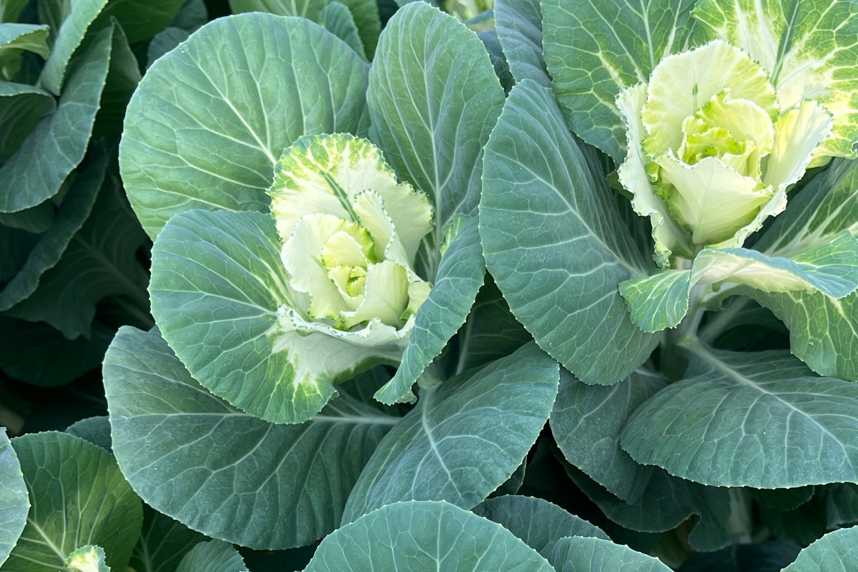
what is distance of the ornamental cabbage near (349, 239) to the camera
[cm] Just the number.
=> 57
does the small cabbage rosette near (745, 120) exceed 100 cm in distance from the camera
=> No
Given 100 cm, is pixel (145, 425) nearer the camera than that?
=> Yes
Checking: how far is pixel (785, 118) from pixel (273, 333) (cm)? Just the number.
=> 19
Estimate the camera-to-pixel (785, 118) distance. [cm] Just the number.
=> 57
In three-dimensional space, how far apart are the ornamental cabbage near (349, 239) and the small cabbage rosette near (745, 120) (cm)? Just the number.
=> 14
